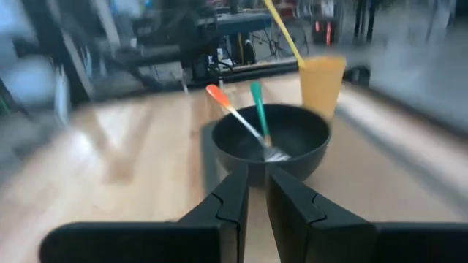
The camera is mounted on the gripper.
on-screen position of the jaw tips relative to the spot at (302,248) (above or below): Above
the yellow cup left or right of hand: Right
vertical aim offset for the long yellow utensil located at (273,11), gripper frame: Up 0.104 m
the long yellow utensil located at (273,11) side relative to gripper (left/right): Right
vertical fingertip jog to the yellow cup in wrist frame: Up 0.017 m
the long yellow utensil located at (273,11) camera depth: 0.366 m
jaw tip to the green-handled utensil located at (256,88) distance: 0.269 m
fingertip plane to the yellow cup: 0.299 m
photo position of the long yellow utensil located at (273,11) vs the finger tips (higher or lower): Higher
